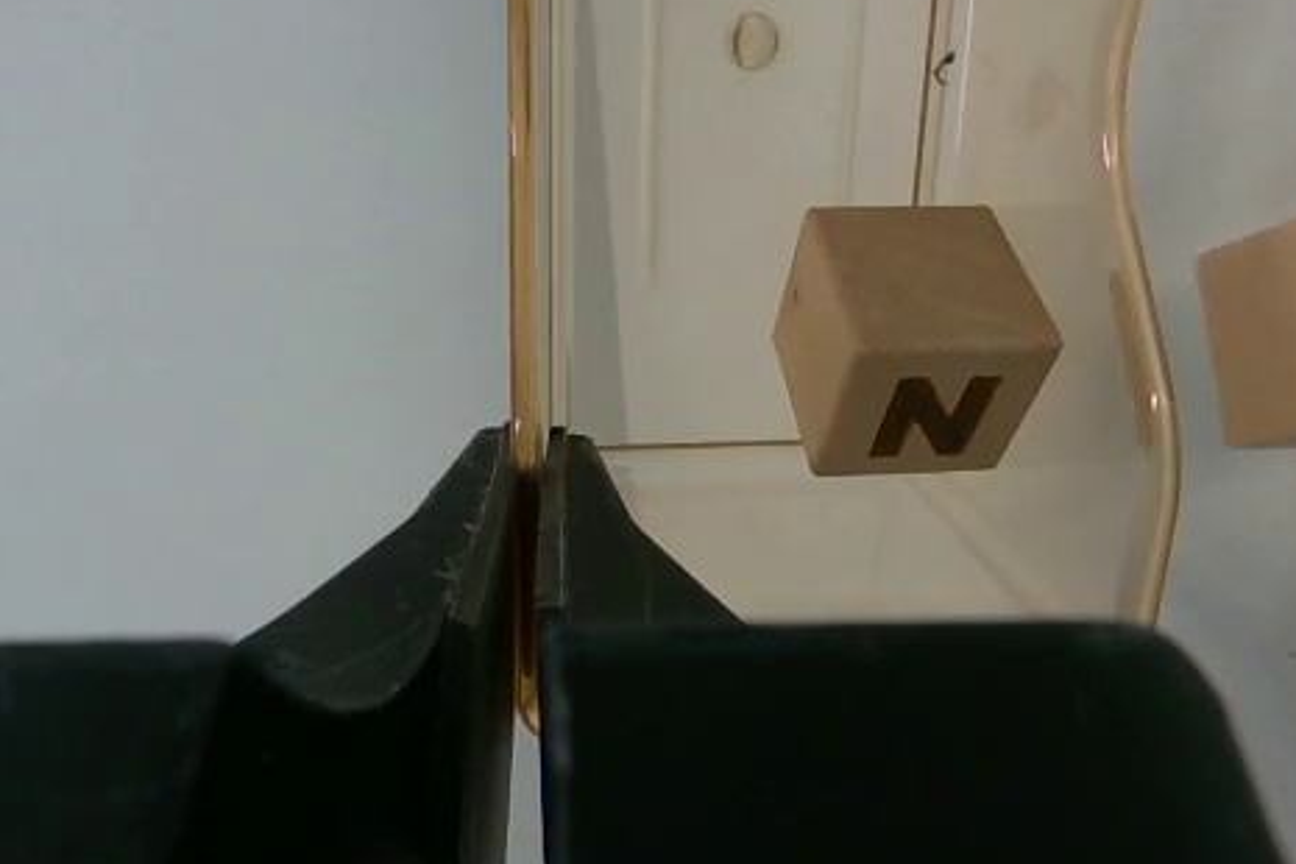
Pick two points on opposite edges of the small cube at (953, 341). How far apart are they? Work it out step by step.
Physical span: about 4.1 cm
Opposite edges: (776, 341), (1060, 341)
Apparent span = 1060 - 776 = 284 px
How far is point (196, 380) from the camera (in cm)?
66.5
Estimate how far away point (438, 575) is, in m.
0.092
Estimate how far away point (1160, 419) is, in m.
0.196
